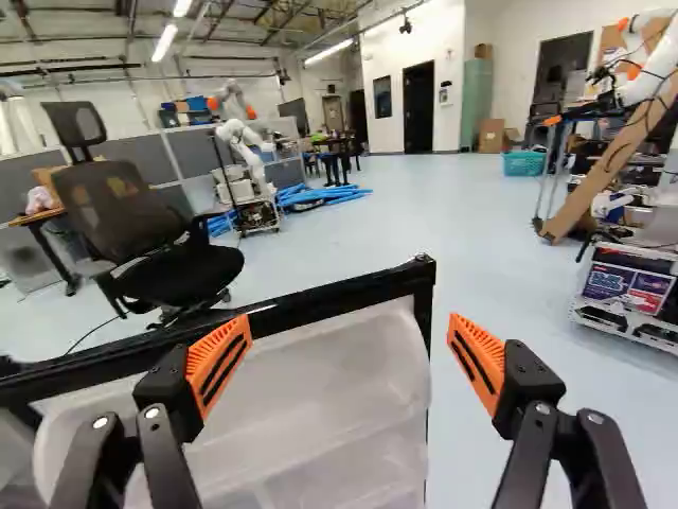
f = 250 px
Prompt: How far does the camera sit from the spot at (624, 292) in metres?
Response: It's 1.00 meters away.

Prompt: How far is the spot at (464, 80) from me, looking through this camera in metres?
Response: Maybe 5.59 meters.

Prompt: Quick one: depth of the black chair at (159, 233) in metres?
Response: The depth is 1.29 meters.

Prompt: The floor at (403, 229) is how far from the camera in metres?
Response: Its depth is about 2.53 meters.

